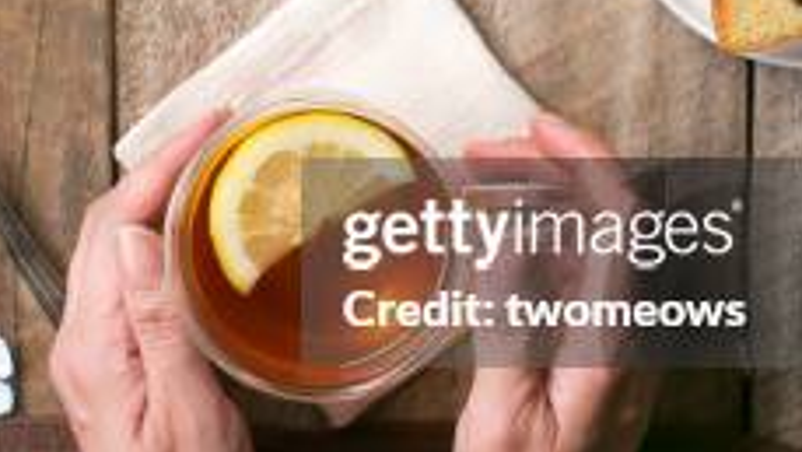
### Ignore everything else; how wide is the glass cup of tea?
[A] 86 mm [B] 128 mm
A

